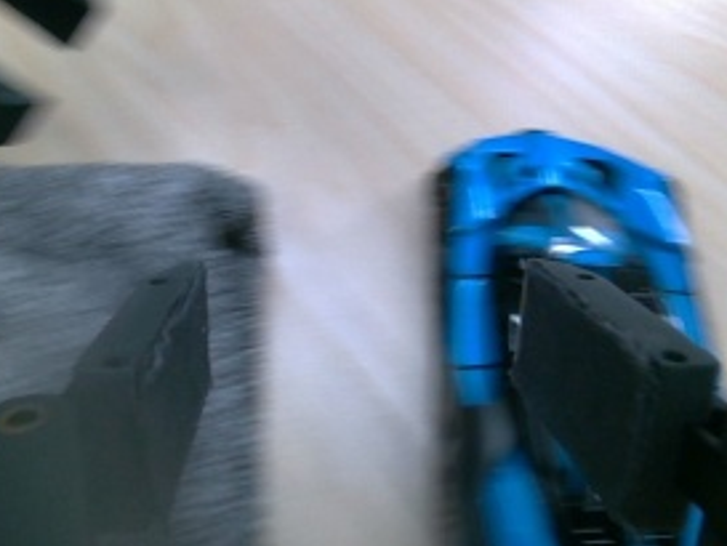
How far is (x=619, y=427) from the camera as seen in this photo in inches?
3.01

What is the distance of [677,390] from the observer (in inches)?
2.76

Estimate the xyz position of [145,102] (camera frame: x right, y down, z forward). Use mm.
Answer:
(-85, -66, 217)

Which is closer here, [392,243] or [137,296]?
[137,296]

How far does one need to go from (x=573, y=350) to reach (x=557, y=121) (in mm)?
153

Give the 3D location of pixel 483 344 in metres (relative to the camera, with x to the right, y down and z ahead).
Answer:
(0.028, 0.017, 0.142)

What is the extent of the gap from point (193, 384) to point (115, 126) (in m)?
0.16

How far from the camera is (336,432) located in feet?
0.51

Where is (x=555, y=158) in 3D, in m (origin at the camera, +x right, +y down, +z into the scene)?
(0.057, -0.035, 0.180)

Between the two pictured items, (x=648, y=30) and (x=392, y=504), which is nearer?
(x=392, y=504)

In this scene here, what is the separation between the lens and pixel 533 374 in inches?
3.85

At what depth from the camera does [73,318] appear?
0.498 feet

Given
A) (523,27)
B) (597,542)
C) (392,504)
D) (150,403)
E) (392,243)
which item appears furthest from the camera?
(523,27)

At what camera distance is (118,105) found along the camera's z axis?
21.6 cm

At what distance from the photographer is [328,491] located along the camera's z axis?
0.15m

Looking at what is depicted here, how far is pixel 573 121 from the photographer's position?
0.22 meters

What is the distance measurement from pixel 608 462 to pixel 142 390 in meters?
0.06

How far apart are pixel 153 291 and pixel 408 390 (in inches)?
3.63

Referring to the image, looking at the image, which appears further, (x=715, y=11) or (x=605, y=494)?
(x=715, y=11)

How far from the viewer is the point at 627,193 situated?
17.2 cm

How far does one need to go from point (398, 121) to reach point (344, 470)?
127mm

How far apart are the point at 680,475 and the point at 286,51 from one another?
0.691ft

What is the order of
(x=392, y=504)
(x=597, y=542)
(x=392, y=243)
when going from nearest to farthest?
(x=597, y=542)
(x=392, y=504)
(x=392, y=243)
